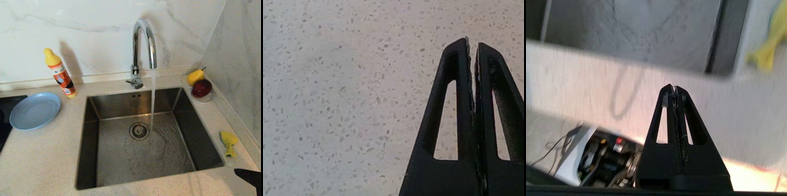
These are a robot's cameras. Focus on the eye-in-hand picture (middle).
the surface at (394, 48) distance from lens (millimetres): 293
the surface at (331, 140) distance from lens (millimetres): 278
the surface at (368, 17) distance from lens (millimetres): 306
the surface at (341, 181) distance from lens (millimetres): 268
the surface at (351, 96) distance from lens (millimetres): 287
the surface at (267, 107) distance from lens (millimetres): 296
